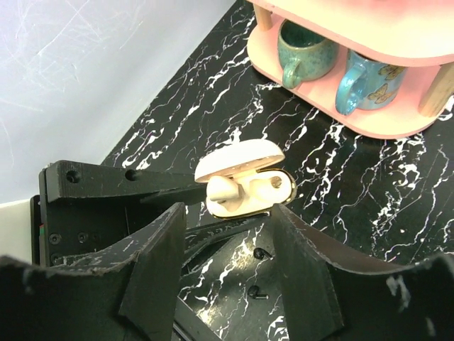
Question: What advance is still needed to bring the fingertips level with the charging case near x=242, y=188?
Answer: 17 millimeters

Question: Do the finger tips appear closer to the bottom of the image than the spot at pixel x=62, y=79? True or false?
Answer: True

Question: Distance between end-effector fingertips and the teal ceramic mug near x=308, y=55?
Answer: 383 millimeters

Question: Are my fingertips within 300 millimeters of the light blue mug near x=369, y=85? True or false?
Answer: False

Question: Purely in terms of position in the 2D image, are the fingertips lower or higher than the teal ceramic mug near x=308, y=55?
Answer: Lower

